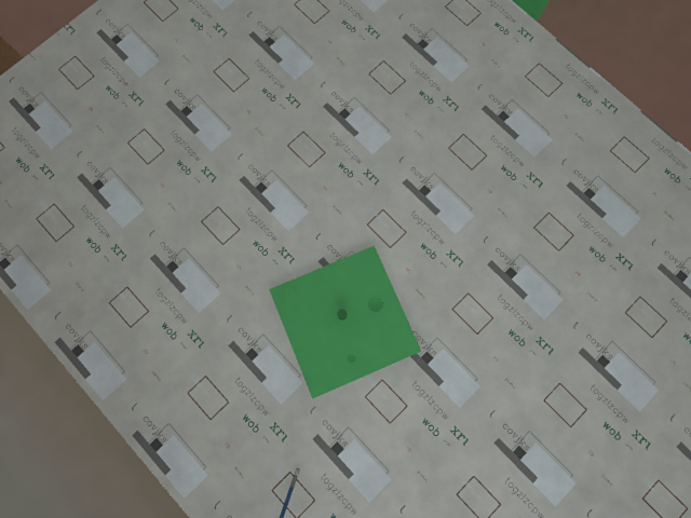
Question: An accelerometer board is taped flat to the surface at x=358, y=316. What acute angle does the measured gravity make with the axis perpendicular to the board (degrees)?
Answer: ~0°.

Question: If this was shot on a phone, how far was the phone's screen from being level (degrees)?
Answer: ~11°.

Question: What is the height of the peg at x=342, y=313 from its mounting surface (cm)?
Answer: ~2.2 cm.

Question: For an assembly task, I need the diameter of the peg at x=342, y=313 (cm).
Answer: ~1.8 cm.

